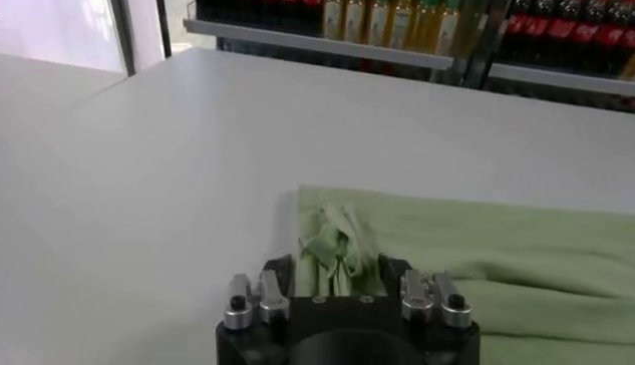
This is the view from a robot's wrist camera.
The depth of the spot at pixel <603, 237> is 11.4 inches.
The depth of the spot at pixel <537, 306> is 8.5 inches.
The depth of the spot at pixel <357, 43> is 41.4 inches.
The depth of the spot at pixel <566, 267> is 9.9 inches.
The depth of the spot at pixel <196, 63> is 21.8 inches.
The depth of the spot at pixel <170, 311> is 7.9 inches.
